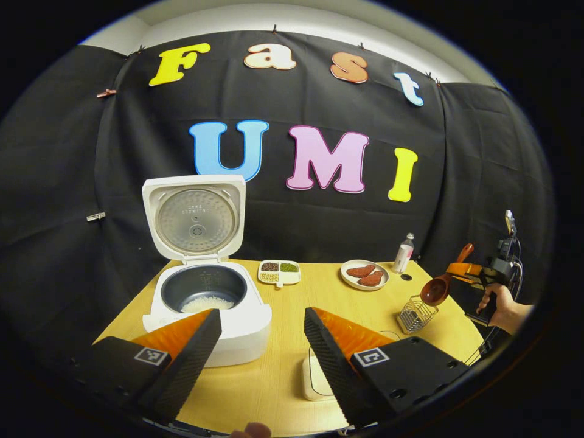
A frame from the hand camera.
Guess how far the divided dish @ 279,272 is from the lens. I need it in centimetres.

Roughly 70.2 cm.

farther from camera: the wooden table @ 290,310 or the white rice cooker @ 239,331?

The wooden table lies farther out.

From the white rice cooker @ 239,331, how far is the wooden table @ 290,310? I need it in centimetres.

~29.3 cm

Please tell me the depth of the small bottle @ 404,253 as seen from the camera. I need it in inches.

27.6 in or so.

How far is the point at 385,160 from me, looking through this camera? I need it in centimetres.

Maybe 79.3 cm.

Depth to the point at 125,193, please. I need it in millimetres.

About 641 mm from the camera.

